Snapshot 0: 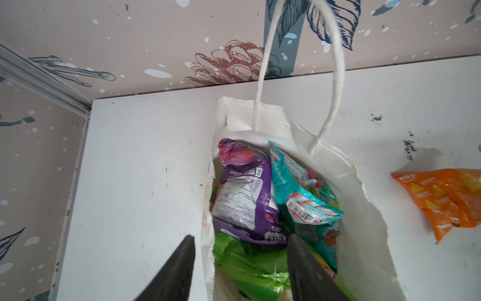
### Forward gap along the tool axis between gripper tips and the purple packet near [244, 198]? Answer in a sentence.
To be level with the purple packet near [244, 198], the gripper must still advance 0.09 m.

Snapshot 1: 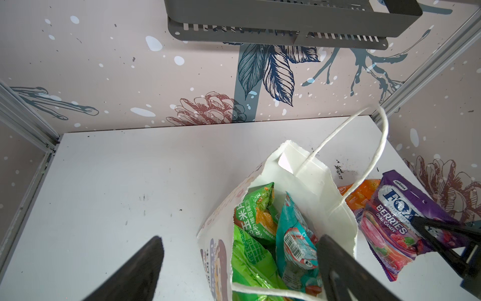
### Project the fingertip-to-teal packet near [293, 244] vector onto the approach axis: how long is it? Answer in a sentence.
The axial distance from the jaws to the teal packet near [293, 244] is 0.10 m.

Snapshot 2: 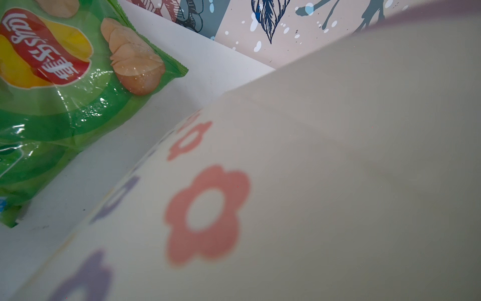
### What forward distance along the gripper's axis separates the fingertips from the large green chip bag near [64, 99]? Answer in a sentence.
The forward distance from the fingertips along the approach axis to the large green chip bag near [64, 99] is 0.09 m.

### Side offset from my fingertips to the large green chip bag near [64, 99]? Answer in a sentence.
Laterally, the large green chip bag near [64, 99] lies away from the gripper tips by 0.16 m to the left.

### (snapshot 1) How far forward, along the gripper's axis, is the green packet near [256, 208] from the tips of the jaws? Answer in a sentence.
The remaining forward travel before the fingers are even with the green packet near [256, 208] is 0.18 m.

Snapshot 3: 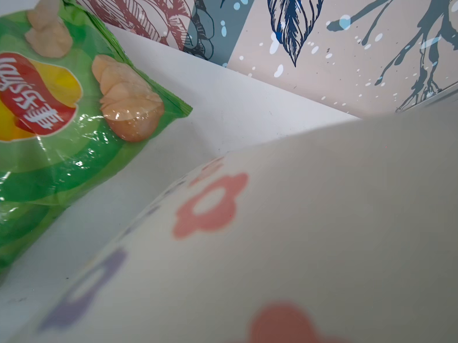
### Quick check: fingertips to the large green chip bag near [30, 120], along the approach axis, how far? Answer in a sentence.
The large green chip bag near [30, 120] lies ahead of the gripper tips, along the gripper axis, by 0.08 m.

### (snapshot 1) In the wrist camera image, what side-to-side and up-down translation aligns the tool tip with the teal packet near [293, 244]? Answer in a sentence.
For a straight-on approach to the teal packet near [293, 244], shift the end effector 0.08 m to the right and 0.15 m down.

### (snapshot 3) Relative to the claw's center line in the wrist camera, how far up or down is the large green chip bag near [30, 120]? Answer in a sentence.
To bring the jaws onto the large green chip bag near [30, 120] vertically in the wrist view, the gripper should travel 0.05 m up.

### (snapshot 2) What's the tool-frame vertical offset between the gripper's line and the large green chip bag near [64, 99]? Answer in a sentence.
In the end effector frame, the vertical misalignment between the approach axis and the large green chip bag near [64, 99] is 0.06 m up.

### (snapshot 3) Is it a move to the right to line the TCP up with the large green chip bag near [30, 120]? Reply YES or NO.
NO

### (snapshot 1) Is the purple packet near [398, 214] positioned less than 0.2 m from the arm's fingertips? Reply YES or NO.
NO

